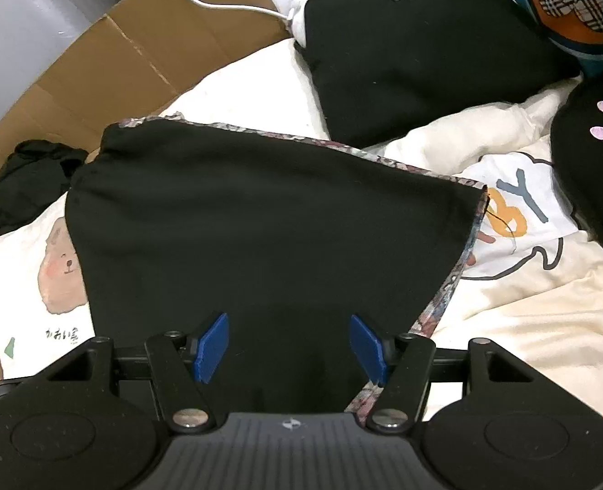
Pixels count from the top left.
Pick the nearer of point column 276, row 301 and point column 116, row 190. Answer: point column 276, row 301
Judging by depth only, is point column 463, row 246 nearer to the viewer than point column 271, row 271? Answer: yes
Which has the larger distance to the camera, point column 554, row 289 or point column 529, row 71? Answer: point column 529, row 71
